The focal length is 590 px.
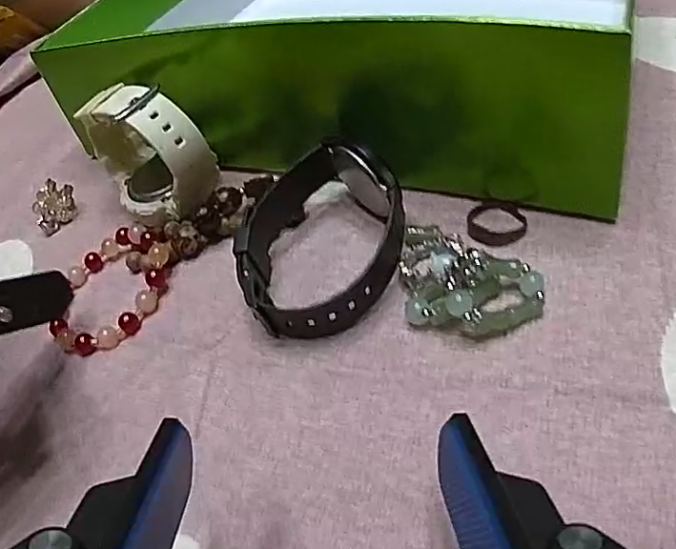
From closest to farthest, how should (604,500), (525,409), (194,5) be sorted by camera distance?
(604,500) < (525,409) < (194,5)

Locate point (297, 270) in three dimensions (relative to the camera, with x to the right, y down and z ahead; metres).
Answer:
(-0.015, -0.002, 0.213)

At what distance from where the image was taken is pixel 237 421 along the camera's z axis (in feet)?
0.576

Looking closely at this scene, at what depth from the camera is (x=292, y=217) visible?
225mm

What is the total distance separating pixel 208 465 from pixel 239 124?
0.457 feet

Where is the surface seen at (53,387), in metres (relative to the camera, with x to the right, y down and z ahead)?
(-0.107, 0.043, 0.201)

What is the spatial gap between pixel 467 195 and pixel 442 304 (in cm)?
5.8

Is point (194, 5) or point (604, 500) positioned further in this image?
point (194, 5)

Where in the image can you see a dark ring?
(497,225)

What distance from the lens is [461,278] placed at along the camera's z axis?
18.3 cm

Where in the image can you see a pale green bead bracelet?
(474, 287)

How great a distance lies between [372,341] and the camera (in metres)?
0.185

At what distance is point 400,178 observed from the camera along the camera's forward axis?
0.223 m

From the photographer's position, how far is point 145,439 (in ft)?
0.582

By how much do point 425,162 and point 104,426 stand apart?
0.148 m

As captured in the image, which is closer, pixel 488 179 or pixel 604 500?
pixel 604 500

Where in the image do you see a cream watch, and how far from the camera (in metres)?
(146,137), 0.208 metres

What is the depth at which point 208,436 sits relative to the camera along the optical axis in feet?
0.571

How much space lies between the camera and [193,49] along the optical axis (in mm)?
214

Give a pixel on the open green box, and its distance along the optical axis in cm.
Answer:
(355, 101), 20.3 cm

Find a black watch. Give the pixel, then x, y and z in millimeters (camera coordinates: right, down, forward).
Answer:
(317,254), at (-8, -8, 216)

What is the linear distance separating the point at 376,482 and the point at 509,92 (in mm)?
123
